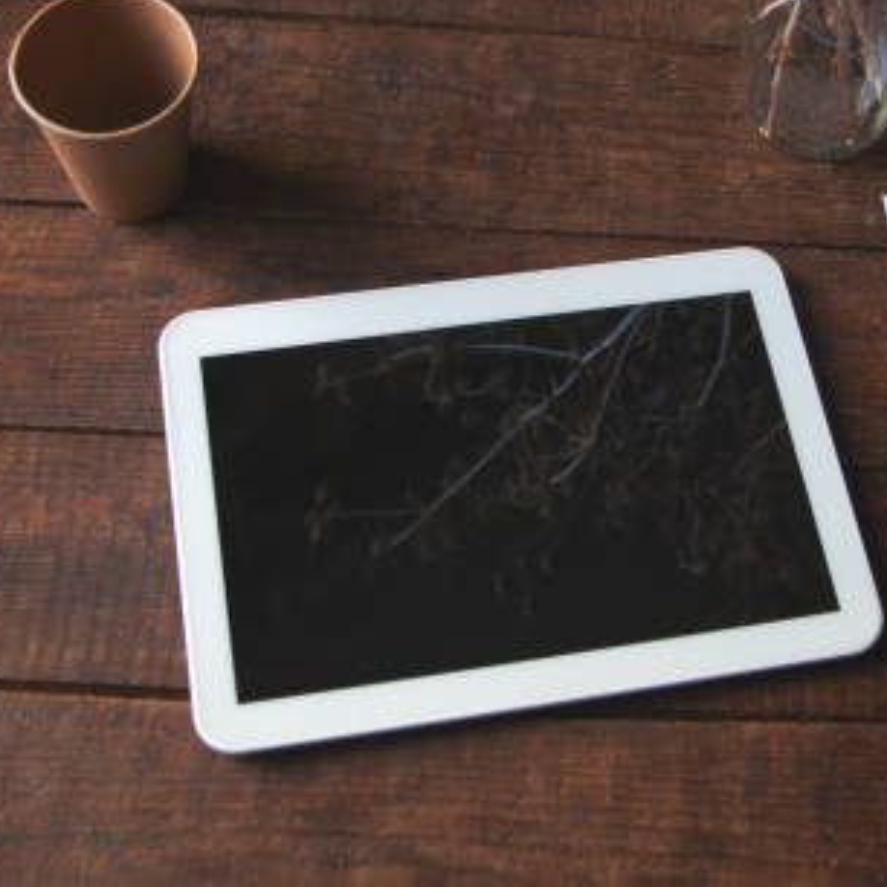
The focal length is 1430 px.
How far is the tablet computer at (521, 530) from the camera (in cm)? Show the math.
Opposite edges: (172, 548), (844, 466)
Actual size ≈ 35.2 cm
Apparent size = √((844 − 172)² + (548 − 466)²) = 677 px
Distance = focal length × actual size ÷ apparent size = 1430 × 35.2 ÷ 677 = 74.4 cm
